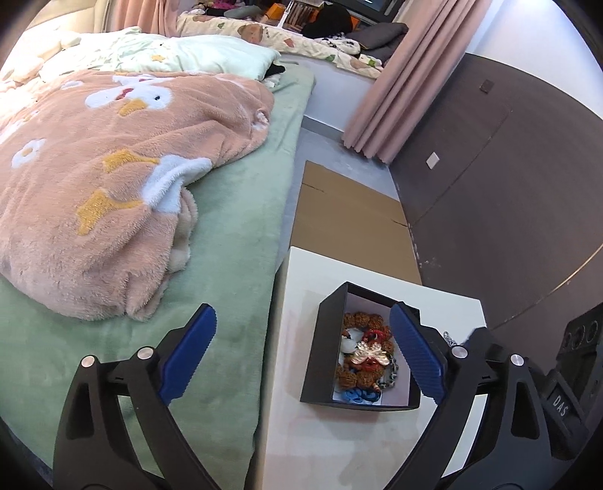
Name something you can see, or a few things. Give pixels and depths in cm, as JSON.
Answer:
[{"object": "gold brooch", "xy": [367, 353], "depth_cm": 22.1}]

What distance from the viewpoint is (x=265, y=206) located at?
337mm

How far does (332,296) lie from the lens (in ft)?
0.77

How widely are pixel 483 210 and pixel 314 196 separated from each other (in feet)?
2.69

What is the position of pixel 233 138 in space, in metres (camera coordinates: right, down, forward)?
(-0.119, -0.184, 0.370)

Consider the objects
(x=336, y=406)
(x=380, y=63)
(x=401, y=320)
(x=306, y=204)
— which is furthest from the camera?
(x=380, y=63)

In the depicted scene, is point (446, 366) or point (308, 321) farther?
point (308, 321)

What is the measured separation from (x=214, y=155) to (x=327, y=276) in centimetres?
23.0

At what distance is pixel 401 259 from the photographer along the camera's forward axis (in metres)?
1.10

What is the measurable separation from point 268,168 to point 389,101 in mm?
1301

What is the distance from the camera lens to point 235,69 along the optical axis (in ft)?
1.65

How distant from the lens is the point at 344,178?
1.35 meters

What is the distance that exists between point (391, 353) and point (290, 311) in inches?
5.00

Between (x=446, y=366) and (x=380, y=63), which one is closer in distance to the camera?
(x=446, y=366)

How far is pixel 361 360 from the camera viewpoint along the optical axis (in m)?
0.21

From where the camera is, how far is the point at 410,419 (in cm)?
20.4

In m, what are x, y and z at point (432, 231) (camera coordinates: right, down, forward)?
(0.697, -0.054, 1.085)

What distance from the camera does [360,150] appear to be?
5.074ft
